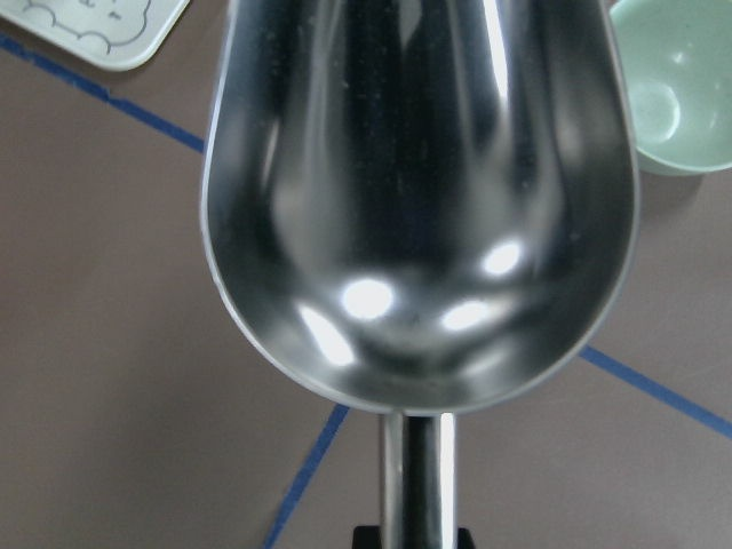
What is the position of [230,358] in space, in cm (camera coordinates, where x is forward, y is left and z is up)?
(36.7, 9.5, -5.9)

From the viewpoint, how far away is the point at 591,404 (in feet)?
1.21

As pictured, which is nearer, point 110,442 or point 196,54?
point 110,442

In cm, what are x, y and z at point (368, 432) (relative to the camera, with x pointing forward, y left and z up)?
(36.2, -0.1, -11.0)

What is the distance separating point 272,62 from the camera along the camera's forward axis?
0.15 m

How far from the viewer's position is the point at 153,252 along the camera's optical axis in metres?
0.38

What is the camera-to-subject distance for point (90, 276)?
0.37 metres

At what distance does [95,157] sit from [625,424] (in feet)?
1.39

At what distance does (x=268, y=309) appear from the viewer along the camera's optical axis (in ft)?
0.46

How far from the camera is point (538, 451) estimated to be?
362mm

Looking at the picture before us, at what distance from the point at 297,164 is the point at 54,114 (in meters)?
0.33

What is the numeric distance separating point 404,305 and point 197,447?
0.899ft

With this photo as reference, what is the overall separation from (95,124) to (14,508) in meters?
0.27

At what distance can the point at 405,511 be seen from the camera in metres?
0.12

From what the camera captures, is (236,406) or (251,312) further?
(236,406)

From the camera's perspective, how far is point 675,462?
36.4cm

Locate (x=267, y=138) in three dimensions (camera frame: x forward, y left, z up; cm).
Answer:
(14.9, 2.8, 3.8)

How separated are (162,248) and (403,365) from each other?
0.959ft

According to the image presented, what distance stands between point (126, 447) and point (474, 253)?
12.26 inches

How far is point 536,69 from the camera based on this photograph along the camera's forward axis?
0.15 m

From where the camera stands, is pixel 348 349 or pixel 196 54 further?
pixel 196 54

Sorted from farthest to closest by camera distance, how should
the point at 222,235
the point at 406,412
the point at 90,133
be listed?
the point at 90,133
the point at 222,235
the point at 406,412

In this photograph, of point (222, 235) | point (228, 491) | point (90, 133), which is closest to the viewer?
point (222, 235)
